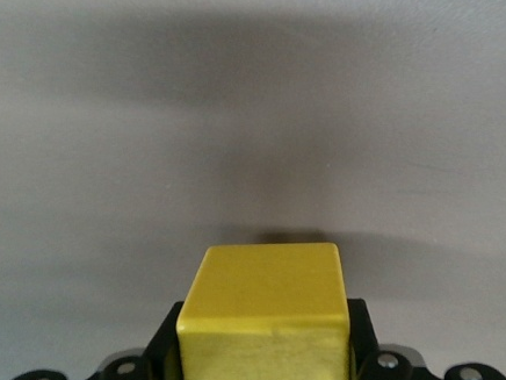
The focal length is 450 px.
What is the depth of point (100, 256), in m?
0.193
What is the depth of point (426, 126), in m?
0.168
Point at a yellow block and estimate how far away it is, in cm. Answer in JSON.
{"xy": [261, 324], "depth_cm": 12.3}
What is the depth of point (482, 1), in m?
0.153
